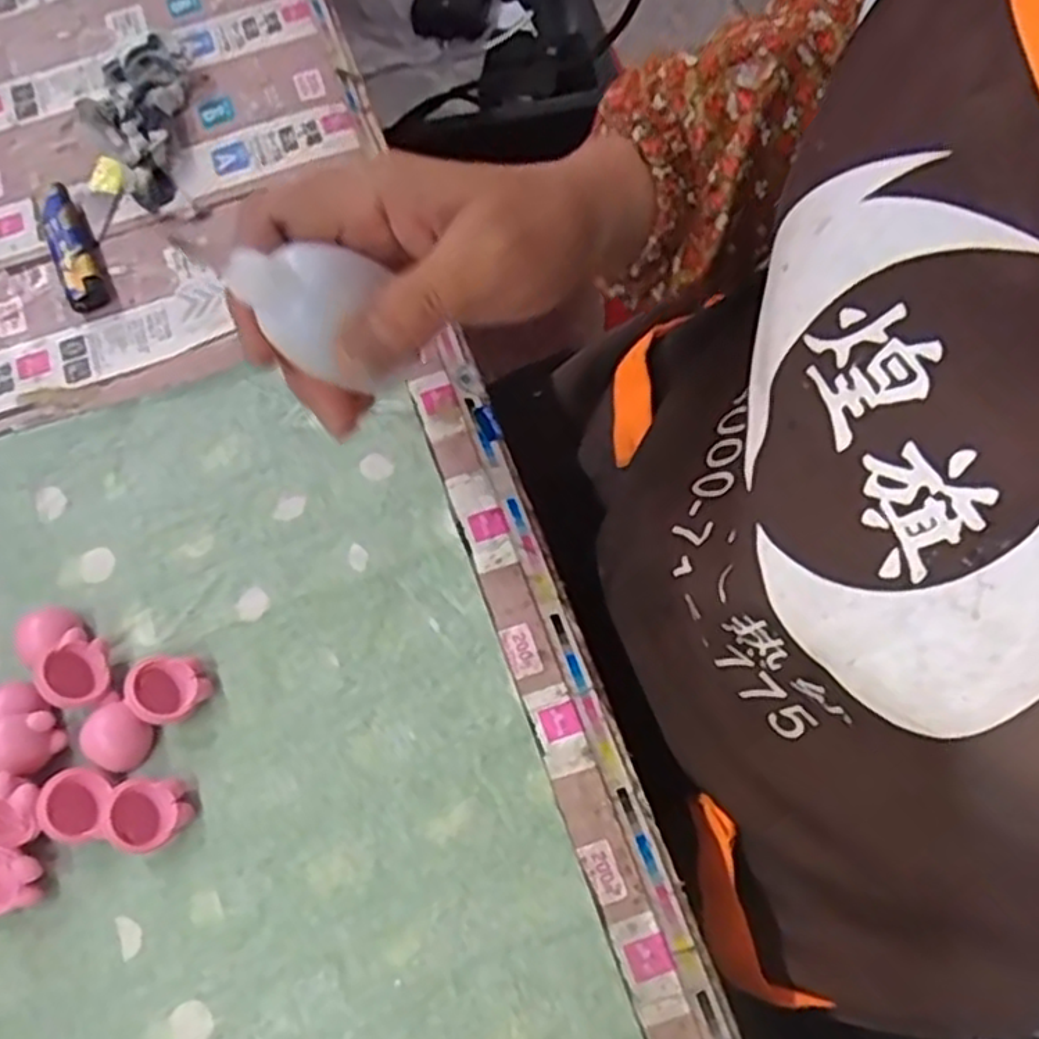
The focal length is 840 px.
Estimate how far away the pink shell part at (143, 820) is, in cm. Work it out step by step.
Opposite edges: (104, 816), (196, 816)
Actual span ≈ 3.7 cm
Span in pixels = 196 - 104 = 92 px
Depth = focal length × actual span / span in pixels = 840 × 3.7 / 92 = 33.8 cm
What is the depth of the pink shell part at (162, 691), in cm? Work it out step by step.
Opposite edges: (122, 691), (214, 691)
Actual span ≈ 3.9 cm
Span in pixels = 214 - 122 = 92 px
Depth = focal length × actual span / span in pixels = 840 × 3.9 / 92 = 35.6 cm
